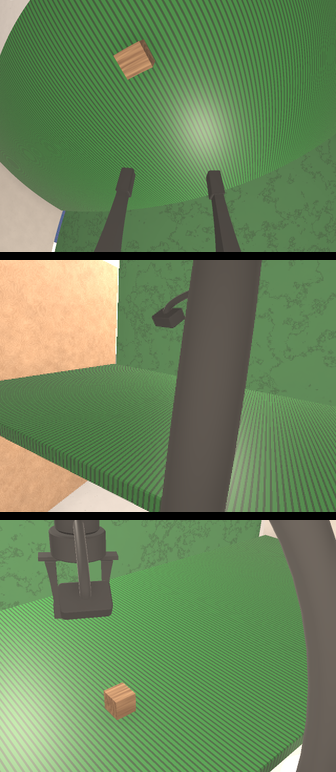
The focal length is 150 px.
Tell me how far into the scene the spot at (x=276, y=139) sits, measured from the camera.

The distance between the lens and the spot at (x=276, y=139) is 302 millimetres.

Is the spot at (x=322, y=168) nearer to the camera than the spot at (x=169, y=20), or the other way round?

Of the spot at (x=169, y=20) and the spot at (x=322, y=168), the lower depth value goes to the spot at (x=169, y=20).

need distance the spot at (x=51, y=85) to the block at (x=135, y=59)

The actual distance between the spot at (x=51, y=85) and the block at (x=135, y=59) is close to 192 millimetres.

